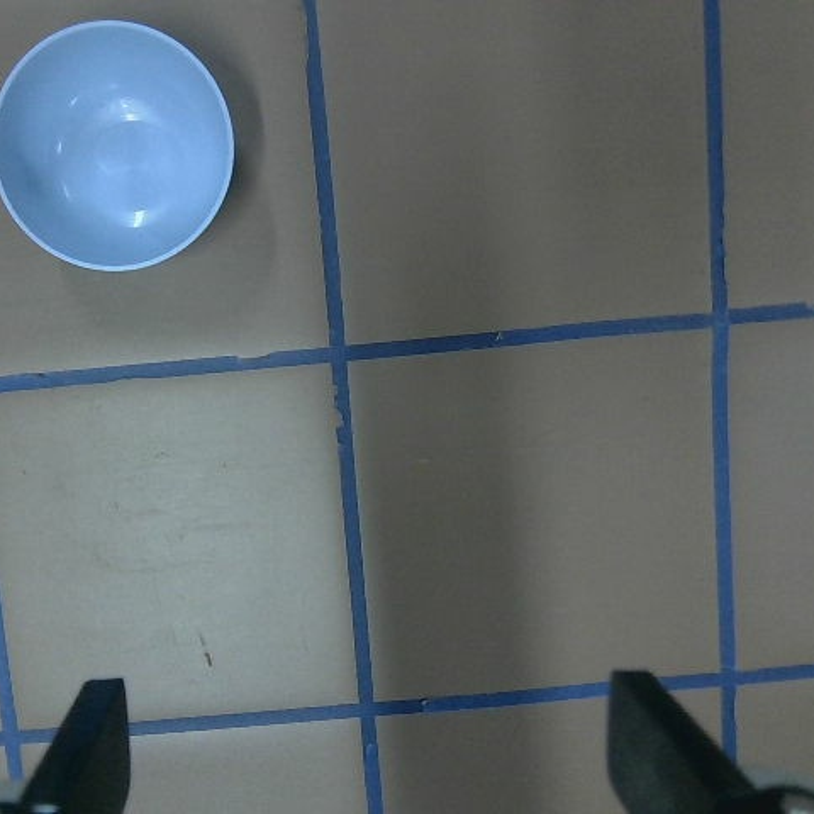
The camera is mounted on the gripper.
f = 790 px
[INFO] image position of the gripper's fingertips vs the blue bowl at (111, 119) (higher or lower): lower
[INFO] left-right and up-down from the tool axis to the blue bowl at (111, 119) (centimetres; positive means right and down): (-12.9, -19.5)
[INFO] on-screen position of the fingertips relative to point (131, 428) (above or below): below
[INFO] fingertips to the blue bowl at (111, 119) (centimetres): 40.9
